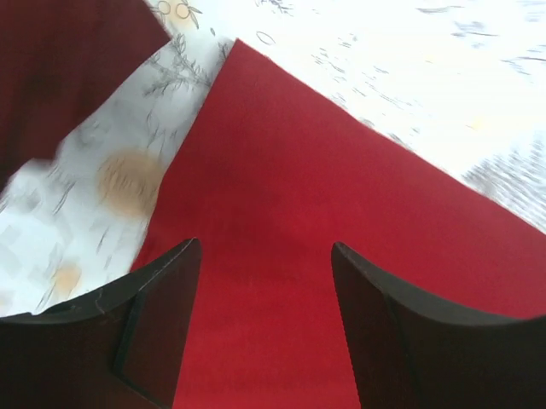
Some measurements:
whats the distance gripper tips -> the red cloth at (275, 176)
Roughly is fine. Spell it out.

six centimetres

